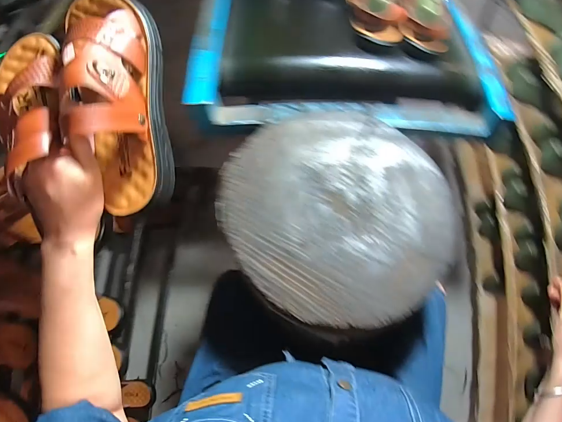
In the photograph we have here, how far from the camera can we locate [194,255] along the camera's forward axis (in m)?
1.141

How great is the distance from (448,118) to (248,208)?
16.85 inches

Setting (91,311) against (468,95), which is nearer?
(91,311)

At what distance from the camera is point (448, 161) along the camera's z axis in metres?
1.362

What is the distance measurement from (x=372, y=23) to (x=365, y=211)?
393mm

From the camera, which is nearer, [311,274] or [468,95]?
[311,274]

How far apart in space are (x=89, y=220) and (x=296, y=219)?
0.293m

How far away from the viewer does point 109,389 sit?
32.0 cm

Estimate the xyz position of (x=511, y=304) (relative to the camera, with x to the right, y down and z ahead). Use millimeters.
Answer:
(638, 231, 801)

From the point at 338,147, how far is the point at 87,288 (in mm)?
419

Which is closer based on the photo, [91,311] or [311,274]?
[91,311]

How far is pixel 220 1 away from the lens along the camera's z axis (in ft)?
2.310

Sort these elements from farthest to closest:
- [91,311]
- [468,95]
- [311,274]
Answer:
[468,95]
[311,274]
[91,311]

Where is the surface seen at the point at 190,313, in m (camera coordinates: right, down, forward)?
(-0.296, 0.336, 1.115)

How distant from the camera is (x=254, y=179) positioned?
1.790 feet

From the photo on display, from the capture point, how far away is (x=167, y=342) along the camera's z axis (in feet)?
3.593

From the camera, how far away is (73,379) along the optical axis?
0.950 ft

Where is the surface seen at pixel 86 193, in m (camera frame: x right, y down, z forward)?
(-0.176, -0.019, 0.291)

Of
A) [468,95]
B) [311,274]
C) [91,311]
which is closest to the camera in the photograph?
[91,311]

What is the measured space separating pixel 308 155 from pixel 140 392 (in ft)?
2.791

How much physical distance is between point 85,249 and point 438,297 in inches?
24.21

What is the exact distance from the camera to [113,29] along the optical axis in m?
0.297

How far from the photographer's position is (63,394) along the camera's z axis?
0.284m
